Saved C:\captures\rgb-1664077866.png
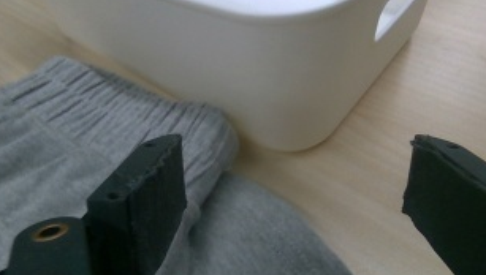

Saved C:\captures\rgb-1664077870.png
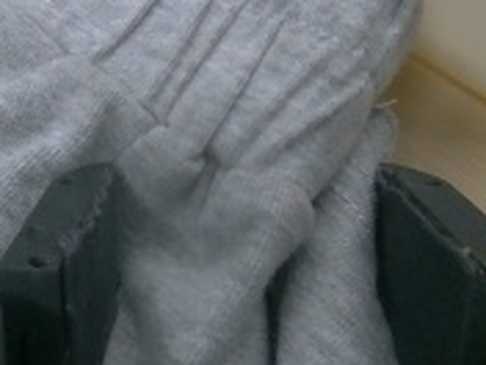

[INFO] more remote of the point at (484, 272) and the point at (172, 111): point at (172, 111)
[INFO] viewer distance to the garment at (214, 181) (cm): 9.1
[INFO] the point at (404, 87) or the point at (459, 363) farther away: point at (404, 87)
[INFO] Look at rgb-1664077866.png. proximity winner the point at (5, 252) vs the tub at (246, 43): tub at (246, 43)
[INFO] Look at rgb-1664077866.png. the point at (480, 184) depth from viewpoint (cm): 6.9
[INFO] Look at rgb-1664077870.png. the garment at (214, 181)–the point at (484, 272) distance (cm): 3.9
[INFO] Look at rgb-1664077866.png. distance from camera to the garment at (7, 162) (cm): 18.6
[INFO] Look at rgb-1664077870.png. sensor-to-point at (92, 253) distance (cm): 7.5
